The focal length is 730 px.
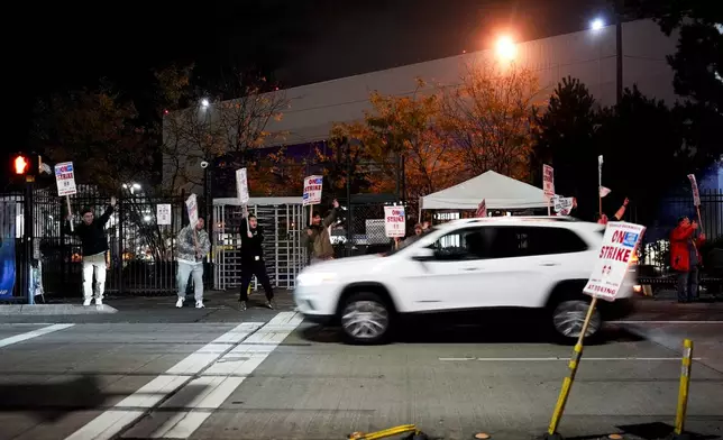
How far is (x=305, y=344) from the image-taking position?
35.8 ft

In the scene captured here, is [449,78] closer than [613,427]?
No

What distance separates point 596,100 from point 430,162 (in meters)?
9.02

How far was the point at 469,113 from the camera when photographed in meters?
29.0

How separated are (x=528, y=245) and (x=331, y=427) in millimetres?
5193

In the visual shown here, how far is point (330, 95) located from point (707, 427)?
38.0 meters

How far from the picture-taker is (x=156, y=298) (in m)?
17.8

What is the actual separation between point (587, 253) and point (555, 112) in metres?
17.8

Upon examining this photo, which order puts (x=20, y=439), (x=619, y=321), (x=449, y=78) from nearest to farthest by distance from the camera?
1. (x=20, y=439)
2. (x=619, y=321)
3. (x=449, y=78)

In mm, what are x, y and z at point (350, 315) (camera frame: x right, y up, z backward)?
(-155, -1393, -10641)

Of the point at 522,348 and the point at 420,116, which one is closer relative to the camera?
the point at 522,348

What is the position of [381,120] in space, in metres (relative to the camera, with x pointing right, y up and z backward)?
(0.87, 4.42, -32.59)

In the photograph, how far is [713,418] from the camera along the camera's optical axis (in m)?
6.54

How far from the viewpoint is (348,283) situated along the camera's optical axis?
34.9 ft

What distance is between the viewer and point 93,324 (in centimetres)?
1333

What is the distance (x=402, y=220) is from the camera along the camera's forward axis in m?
17.1

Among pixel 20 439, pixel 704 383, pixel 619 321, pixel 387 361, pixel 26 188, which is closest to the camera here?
pixel 20 439

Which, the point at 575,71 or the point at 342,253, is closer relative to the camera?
the point at 342,253

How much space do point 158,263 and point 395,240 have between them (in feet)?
21.0

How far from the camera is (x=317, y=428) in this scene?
6328mm

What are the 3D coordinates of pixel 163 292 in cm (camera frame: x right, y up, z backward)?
(-491, -179, -1816)

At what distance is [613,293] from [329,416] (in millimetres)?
2731

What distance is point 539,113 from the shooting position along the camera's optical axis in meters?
29.8
